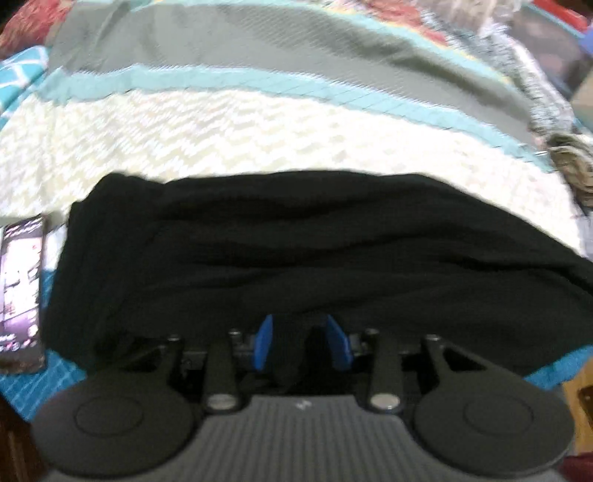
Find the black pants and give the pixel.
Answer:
(297, 252)

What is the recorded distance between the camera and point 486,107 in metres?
0.57

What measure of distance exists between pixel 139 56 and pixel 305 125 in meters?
0.39

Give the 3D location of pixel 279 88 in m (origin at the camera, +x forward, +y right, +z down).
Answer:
(0.387, -0.039, -0.272)

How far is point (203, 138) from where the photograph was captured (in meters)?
0.29

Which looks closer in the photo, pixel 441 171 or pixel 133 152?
pixel 133 152

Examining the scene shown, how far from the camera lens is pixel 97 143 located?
262mm

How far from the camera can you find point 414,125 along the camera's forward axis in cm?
41.1

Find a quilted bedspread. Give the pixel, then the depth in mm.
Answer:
(259, 130), 316 mm

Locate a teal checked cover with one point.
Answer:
(33, 378)

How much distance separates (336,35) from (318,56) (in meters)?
0.08

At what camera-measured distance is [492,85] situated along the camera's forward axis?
1.759 feet

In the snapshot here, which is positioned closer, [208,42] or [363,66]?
[208,42]

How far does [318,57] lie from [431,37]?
0.43 metres

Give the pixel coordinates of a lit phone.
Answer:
(22,293)

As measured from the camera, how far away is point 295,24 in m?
0.44

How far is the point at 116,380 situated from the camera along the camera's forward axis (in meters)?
0.06

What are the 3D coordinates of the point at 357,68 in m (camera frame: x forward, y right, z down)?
(0.480, 0.114, -0.400)

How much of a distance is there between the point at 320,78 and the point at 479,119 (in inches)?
15.77

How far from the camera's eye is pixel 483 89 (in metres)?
0.54
